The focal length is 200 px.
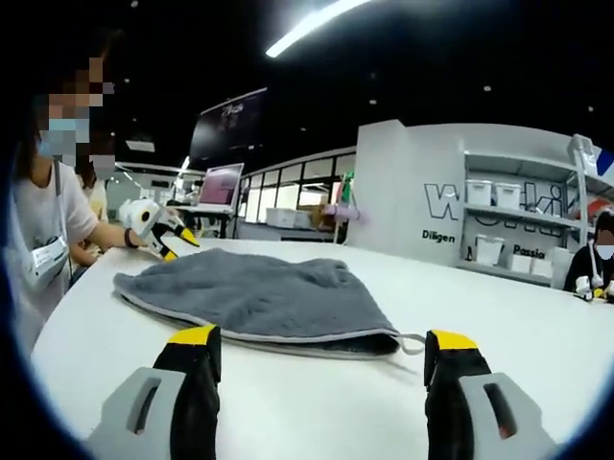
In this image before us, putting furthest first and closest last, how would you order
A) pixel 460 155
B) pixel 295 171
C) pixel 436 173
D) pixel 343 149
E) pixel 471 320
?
pixel 295 171, pixel 343 149, pixel 436 173, pixel 460 155, pixel 471 320

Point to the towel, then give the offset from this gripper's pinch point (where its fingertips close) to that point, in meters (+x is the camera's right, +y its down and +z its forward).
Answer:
(259, 297), offset (-0.085, 0.015, 0.108)

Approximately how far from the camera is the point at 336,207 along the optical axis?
2.51 metres

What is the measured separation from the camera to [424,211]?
245.3 centimetres

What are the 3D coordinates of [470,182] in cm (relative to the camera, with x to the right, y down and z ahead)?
(148.3, -56.8, 153.7)

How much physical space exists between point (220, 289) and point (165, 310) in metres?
0.08

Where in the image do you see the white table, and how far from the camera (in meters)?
(288, 402), 0.099 meters

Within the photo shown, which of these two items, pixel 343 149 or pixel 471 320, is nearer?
pixel 471 320

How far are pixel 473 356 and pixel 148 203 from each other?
50.1 cm

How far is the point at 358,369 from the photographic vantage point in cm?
14.6

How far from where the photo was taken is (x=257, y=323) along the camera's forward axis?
179mm

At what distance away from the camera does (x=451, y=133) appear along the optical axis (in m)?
2.12

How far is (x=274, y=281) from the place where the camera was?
1.018 ft

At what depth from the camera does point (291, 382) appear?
121 millimetres

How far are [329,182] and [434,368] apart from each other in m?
4.45

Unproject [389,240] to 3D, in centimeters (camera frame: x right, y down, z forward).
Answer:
(95.5, 0.0, 269.5)

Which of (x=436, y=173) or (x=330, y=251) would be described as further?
(x=436, y=173)

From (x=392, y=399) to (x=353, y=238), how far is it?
2919 mm

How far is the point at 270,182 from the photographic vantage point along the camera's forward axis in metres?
5.82

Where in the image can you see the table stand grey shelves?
[518, 226]
